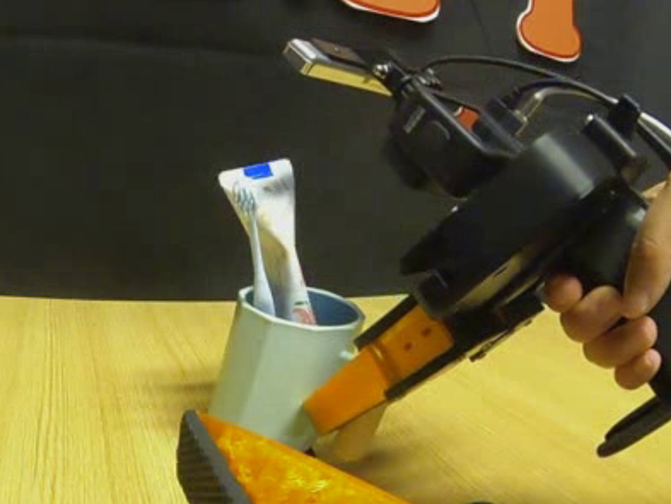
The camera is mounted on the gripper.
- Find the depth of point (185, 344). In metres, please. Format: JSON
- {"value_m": 0.55}
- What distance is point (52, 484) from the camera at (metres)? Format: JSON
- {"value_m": 0.29}
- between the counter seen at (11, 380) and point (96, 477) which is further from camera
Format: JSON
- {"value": "counter seen at (11, 380)"}
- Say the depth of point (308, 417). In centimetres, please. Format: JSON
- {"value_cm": 34}
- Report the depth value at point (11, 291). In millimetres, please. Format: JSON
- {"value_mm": 526}
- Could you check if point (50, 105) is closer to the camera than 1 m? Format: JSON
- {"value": true}
